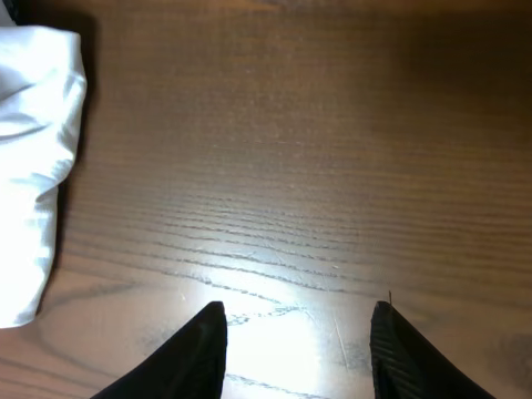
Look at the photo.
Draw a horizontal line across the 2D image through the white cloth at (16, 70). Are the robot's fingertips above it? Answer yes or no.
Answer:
No
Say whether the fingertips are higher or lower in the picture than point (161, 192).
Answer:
Lower
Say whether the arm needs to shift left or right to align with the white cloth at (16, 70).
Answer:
Left
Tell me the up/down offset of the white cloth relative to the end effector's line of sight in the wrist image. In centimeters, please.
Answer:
Up 5.2cm
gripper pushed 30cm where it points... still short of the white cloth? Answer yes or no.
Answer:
No
